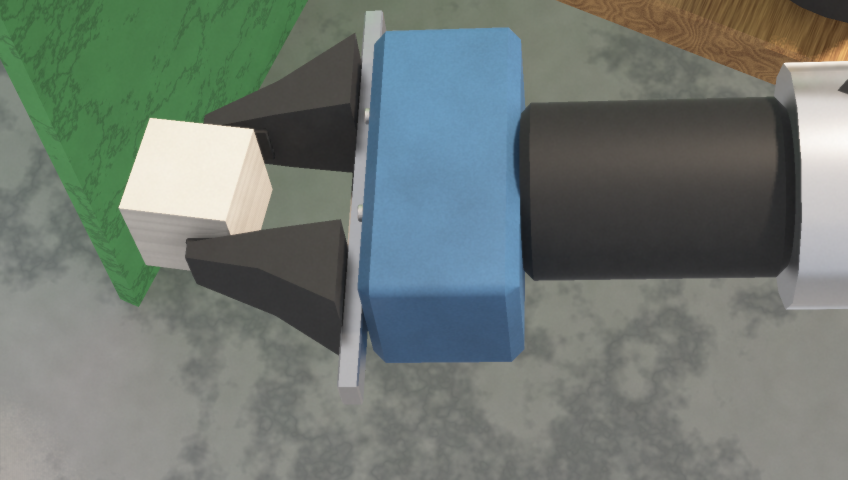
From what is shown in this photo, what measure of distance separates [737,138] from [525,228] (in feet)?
0.210

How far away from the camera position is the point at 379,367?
147.1cm

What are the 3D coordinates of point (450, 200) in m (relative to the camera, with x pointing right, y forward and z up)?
(0.007, 0.437, 0.011)

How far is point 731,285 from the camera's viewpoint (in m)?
1.505

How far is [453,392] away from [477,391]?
0.023 m

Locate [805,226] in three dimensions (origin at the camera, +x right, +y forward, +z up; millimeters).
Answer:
(103, 421, 4)

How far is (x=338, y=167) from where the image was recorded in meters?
0.491

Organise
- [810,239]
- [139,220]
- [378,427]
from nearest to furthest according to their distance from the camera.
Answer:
[810,239], [139,220], [378,427]

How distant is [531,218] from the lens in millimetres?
437

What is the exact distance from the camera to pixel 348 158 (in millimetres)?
487

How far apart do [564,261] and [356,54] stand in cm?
9.3

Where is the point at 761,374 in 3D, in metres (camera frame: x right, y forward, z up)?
(0.319, 1.471, -0.127)

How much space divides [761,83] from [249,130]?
3.938 feet

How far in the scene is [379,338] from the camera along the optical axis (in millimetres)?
445

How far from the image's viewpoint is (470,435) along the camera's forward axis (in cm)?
144.6

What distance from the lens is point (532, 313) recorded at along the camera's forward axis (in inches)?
58.76

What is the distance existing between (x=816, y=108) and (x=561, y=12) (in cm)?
121.2

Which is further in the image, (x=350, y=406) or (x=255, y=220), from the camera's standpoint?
(x=350, y=406)

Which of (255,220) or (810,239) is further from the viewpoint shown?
(255,220)

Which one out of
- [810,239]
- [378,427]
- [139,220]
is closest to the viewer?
[810,239]

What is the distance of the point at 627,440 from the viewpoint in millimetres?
1446

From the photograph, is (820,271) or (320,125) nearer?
(820,271)
